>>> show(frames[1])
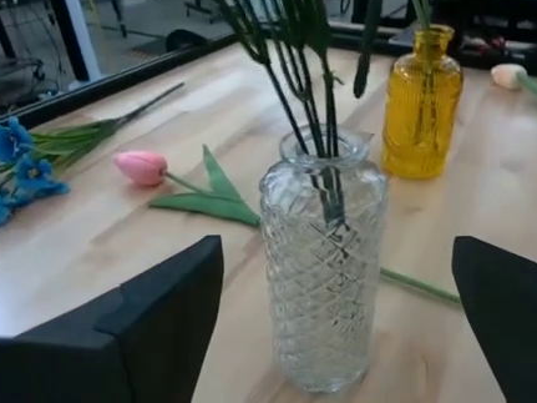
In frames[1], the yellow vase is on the right.
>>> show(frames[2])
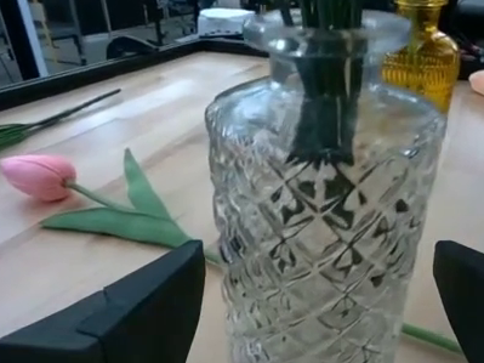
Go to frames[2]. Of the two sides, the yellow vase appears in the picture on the right.
